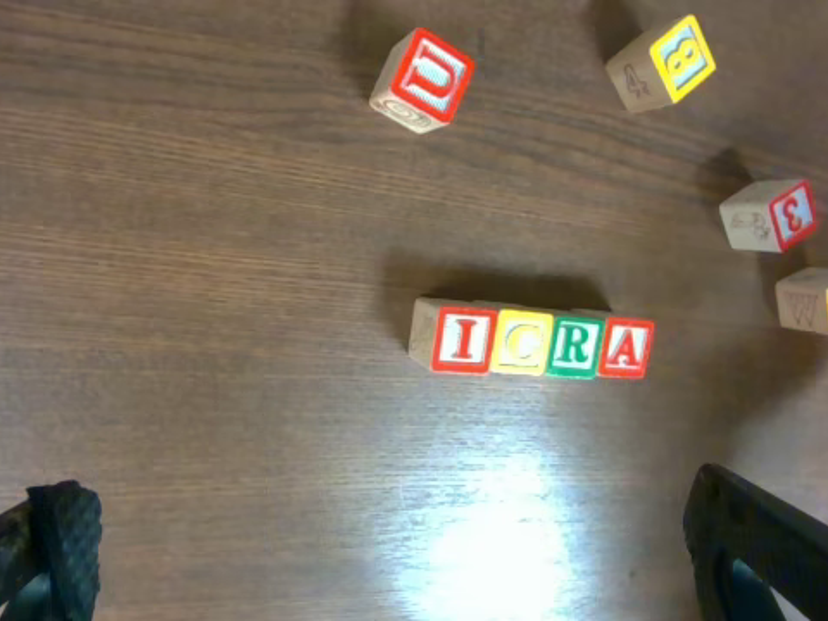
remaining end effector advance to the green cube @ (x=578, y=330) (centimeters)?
17.1 cm
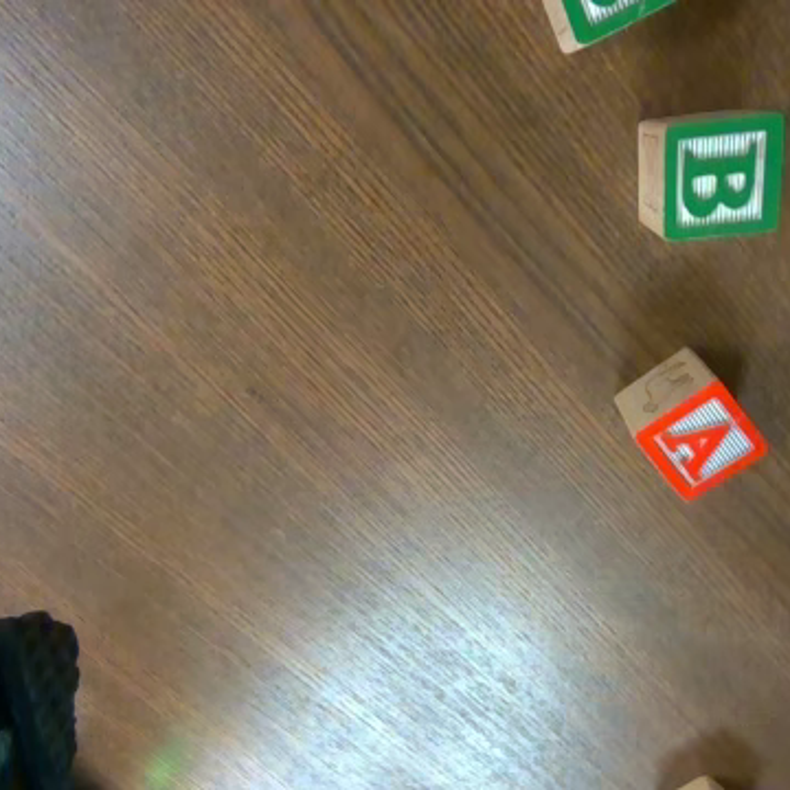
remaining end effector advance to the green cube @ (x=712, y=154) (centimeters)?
12.2 cm
